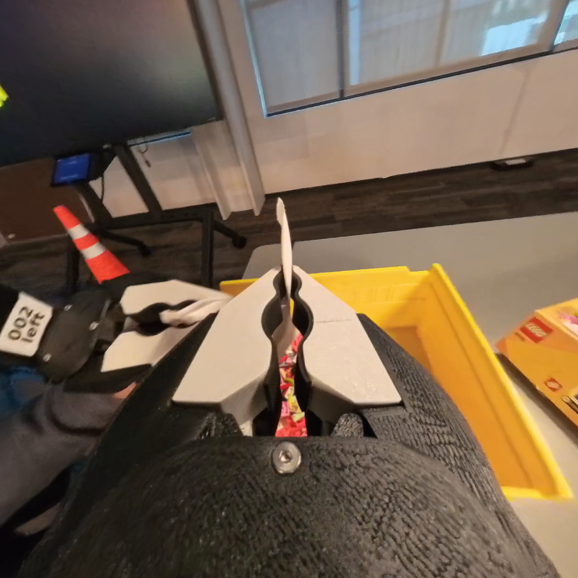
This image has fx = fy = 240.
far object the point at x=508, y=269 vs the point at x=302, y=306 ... The point at x=508, y=269
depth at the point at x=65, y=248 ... 108.8 inches
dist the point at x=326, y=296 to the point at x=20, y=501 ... 15.2 inches
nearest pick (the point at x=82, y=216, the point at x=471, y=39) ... The point at x=471, y=39
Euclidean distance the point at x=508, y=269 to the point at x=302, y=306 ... 17.8 inches
